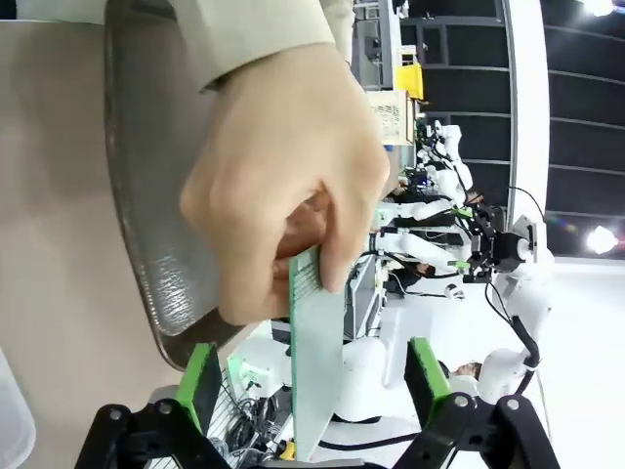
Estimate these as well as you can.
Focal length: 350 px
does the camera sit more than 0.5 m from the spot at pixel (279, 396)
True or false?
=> true
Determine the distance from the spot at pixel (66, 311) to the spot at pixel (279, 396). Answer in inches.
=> Roughly 37.7 in in a straight line.
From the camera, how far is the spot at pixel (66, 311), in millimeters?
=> It's about 339 mm away.
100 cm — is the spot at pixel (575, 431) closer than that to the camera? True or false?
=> false
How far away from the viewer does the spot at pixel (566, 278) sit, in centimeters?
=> Estimated at 397.9 cm.
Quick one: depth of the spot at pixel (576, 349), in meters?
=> Approximately 2.915 m.
